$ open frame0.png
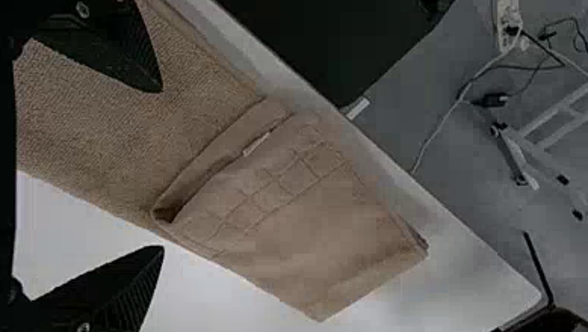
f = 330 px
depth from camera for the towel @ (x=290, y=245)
Looks like 35.1 cm.
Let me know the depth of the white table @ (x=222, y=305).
Depth: 40.1 cm.
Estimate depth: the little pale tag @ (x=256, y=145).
Somewhere near 27.0 cm.
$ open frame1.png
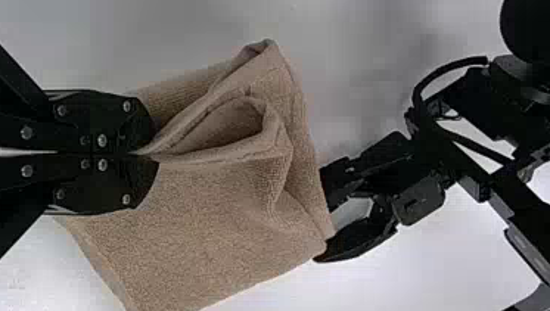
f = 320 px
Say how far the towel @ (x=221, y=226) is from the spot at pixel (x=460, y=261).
Best guess: 41.6 cm.
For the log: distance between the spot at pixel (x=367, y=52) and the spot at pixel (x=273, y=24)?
That's roughly 10.2 cm.
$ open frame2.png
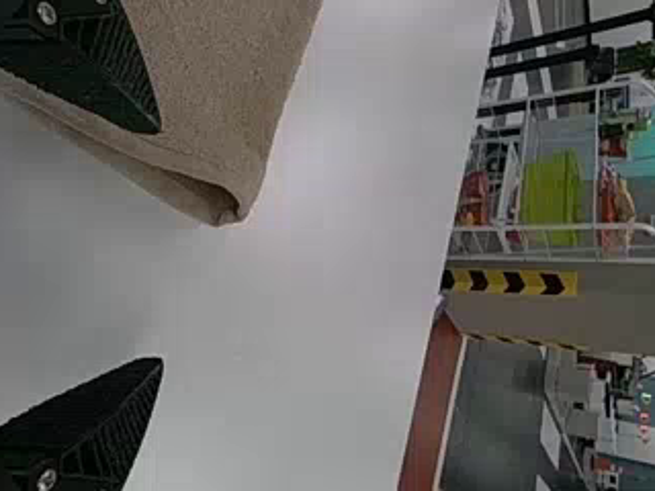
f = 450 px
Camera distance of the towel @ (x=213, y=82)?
The depth is 28.7 cm.
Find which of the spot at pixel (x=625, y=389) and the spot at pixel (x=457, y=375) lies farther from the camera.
That would be the spot at pixel (x=625, y=389).
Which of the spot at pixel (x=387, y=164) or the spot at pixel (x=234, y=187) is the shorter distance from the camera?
The spot at pixel (x=234, y=187) is closest.
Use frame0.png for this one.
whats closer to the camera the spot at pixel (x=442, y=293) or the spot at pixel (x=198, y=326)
Closer: the spot at pixel (x=198, y=326)
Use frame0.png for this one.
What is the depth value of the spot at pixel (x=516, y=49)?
It's about 120.5 cm away.
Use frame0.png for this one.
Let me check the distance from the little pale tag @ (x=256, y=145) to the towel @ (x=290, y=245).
Estimated: 13.3 cm.
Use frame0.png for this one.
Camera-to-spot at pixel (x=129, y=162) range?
I'd estimate 25.5 cm.
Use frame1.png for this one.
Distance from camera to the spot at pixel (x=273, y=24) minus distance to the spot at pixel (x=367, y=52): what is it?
Around -4.8 cm, I think.
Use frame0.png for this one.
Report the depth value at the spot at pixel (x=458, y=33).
Close to 112.7 cm.
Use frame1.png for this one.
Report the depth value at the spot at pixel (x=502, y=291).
Maybe 58.4 cm.
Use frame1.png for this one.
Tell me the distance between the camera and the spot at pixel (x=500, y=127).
About 27.4 cm.
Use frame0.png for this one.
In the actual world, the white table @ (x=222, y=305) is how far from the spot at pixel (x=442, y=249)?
I'd say 28.7 cm.
